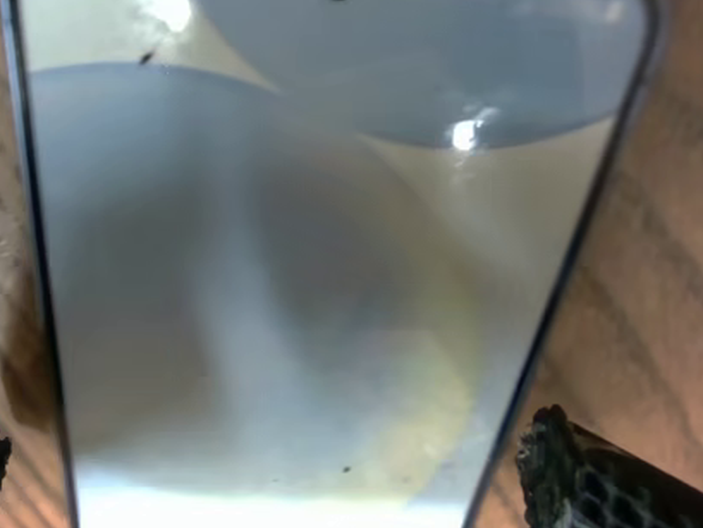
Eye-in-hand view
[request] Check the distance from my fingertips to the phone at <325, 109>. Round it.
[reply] 6 cm
